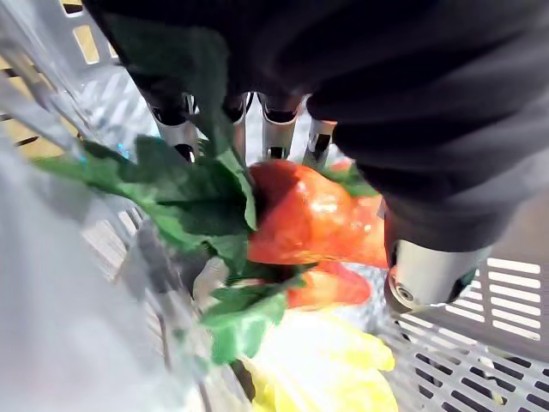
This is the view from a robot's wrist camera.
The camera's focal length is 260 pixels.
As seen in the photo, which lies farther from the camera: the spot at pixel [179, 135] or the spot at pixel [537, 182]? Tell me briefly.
The spot at pixel [179, 135], it's more distant.
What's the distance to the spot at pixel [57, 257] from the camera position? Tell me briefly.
Around 12.4 cm.
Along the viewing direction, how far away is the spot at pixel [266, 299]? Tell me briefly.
The camera is 12.8 cm from the spot at pixel [266, 299].
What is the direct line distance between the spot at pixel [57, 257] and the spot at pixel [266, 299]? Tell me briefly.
Close to 10.2 cm.
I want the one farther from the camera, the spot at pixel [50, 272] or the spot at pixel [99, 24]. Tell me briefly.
That would be the spot at pixel [50, 272].
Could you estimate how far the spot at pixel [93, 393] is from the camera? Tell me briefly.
About 11.3 cm.
